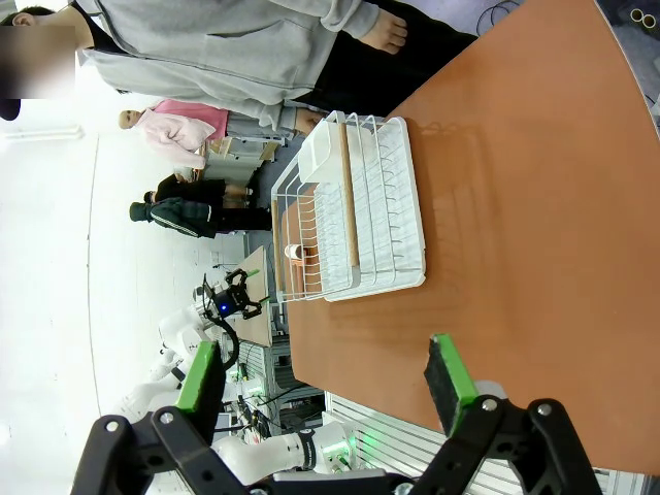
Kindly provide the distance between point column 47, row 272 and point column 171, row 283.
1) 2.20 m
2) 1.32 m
2) 1.32 m
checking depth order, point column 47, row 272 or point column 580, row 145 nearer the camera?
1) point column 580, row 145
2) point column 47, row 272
1) point column 580, row 145
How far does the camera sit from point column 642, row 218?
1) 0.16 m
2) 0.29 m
2) 0.29 m
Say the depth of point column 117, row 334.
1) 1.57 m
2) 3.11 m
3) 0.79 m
2) 3.11 m
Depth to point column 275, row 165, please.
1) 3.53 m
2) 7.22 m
1) 3.53 m
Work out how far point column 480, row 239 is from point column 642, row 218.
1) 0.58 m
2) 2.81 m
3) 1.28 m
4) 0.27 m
4) 0.27 m
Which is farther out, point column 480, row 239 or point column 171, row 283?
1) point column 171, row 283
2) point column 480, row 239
1) point column 171, row 283
